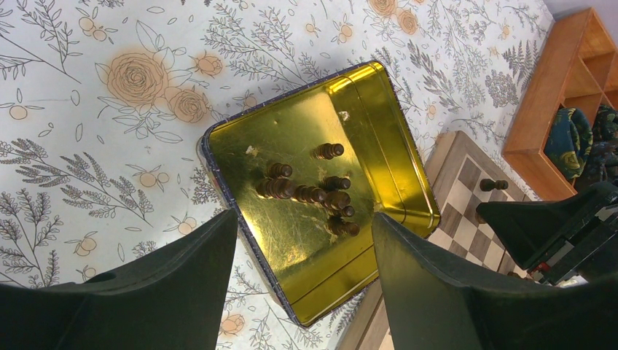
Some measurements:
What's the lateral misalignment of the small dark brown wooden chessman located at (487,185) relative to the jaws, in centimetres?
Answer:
right 21.0 centimetres
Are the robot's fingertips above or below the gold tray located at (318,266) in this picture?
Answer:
above
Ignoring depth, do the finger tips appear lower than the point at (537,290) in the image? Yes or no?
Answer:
no
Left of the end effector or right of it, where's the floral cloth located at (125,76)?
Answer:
left
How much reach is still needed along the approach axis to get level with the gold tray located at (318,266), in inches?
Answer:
1.8 inches
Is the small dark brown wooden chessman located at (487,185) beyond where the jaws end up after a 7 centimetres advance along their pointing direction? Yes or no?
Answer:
yes
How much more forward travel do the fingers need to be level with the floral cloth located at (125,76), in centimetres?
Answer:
12.7 centimetres
